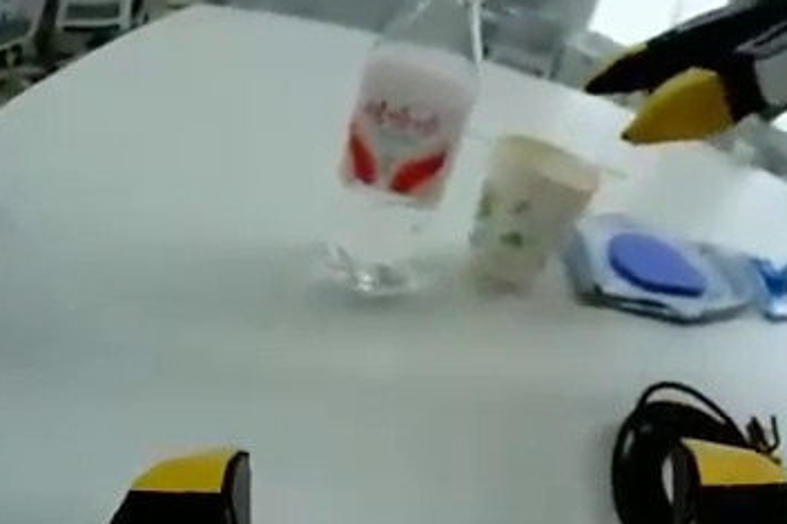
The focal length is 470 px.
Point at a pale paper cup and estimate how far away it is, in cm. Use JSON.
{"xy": [540, 188], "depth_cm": 25.5}
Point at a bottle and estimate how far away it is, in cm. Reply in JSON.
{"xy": [422, 70], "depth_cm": 18.9}
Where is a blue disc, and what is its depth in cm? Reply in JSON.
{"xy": [649, 262], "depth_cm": 37.5}
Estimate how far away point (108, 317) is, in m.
0.176
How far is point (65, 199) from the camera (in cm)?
22.5
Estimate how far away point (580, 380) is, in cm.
24.7
